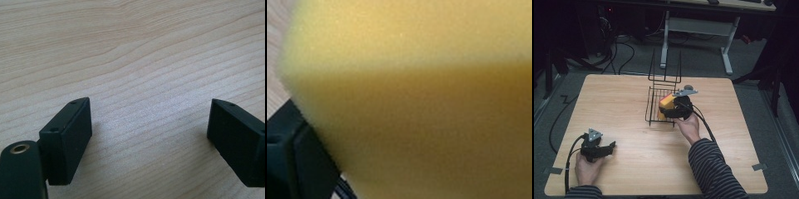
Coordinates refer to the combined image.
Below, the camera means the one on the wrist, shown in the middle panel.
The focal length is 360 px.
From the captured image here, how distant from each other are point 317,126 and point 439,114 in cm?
2.3

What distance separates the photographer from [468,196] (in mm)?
97

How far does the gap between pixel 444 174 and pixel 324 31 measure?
4.6 cm

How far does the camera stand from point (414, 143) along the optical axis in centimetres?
7.1

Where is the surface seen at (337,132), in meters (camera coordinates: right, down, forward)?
(-0.011, 0.006, 0.069)

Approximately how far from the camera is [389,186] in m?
0.09

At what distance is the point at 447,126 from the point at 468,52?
0.063 feet

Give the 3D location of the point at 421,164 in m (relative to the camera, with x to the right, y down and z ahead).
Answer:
(0.005, 0.014, 0.079)

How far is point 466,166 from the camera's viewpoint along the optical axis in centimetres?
8.0

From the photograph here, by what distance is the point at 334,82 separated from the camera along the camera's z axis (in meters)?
0.05

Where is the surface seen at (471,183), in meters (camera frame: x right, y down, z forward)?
(0.018, 0.021, 0.089)

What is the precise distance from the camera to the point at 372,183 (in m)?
0.09

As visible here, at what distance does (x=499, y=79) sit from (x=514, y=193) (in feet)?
0.18

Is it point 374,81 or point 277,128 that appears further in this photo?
point 277,128

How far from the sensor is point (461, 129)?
0.215 feet

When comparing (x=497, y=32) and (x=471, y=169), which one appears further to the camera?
(x=471, y=169)

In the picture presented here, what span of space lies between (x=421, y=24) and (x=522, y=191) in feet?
0.21

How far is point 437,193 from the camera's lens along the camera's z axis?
9.4 cm

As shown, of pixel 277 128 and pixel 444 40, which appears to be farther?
pixel 277 128

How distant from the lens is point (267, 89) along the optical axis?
265 millimetres
